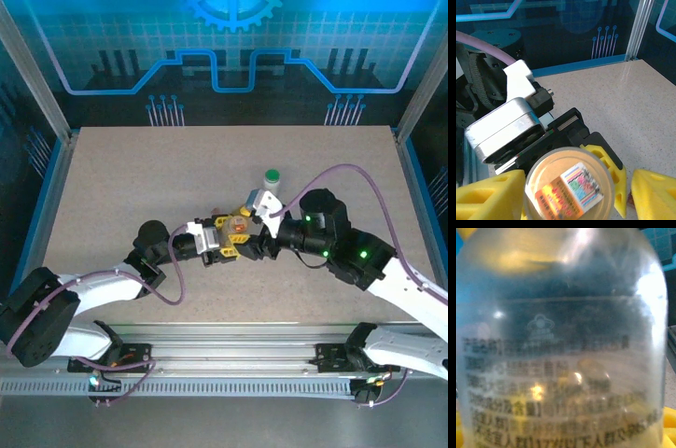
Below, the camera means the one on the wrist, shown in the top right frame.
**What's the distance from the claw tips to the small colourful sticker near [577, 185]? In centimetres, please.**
1.1

